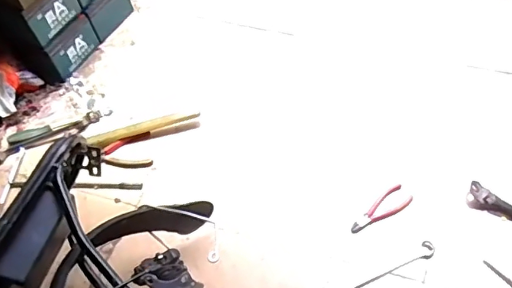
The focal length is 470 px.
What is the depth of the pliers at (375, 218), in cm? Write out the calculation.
Edges: (350, 230), (401, 187)
True size across the line of sight ≈ 13.5 cm
Size in pixels = sqrt((401 - 350)^2 + (230 - 187)^2) = 67 px
Distance = focal length * true size / size in pixels = 470 * 13.5 / 67 = 94.7 cm
